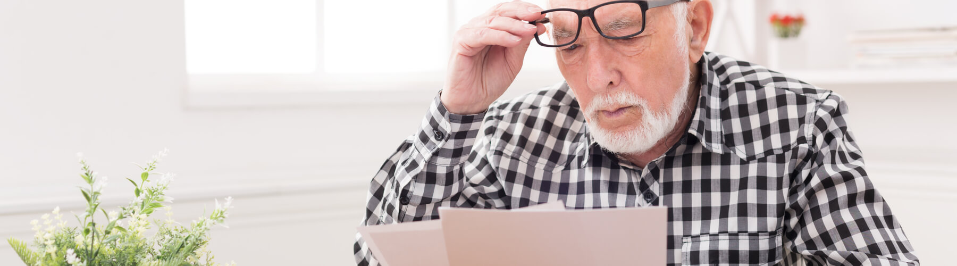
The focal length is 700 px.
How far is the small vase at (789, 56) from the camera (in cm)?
229.3
